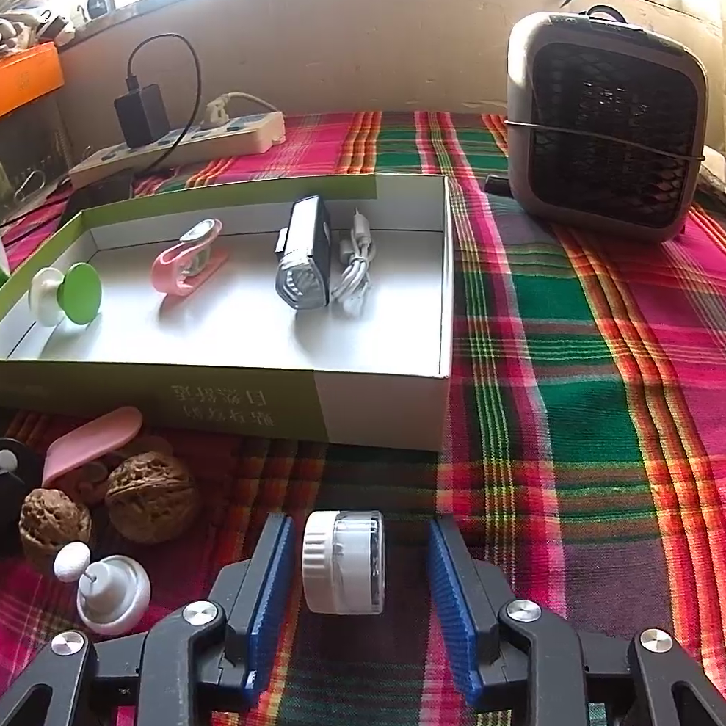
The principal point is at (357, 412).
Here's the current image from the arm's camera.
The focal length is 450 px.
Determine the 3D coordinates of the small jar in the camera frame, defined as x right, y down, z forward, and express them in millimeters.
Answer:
-4, 30, 103
